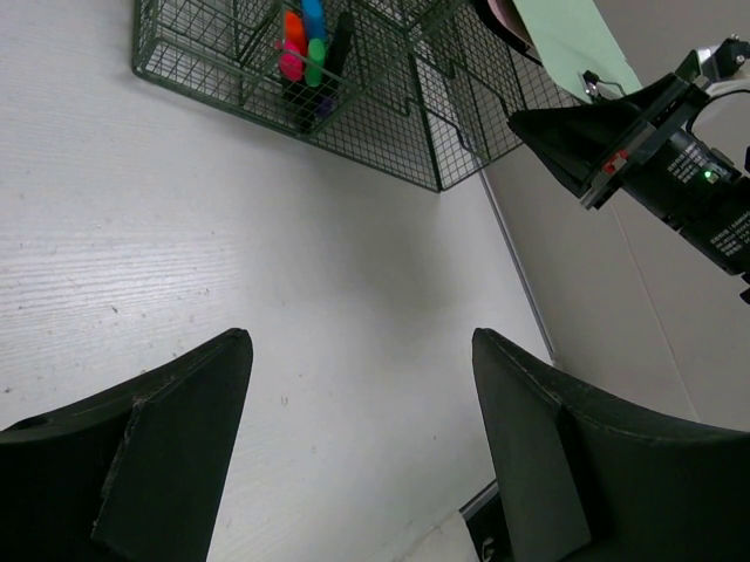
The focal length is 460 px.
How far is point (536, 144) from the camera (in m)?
0.358
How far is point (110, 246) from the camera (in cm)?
30.7
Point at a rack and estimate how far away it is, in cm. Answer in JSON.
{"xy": [430, 87], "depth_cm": 72.7}
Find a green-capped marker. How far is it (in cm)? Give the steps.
Location: (316, 49)
Edge pixels: (312, 85), (318, 39)
Apparent size = √((318 − 312)² + (85 − 39)²) = 46 px
Physical size ≈ 3.7 cm
Distance = focal length × physical size ÷ apparent size = 460 × 3.7 ÷ 46 = 37.0 cm
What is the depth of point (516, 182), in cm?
75.9
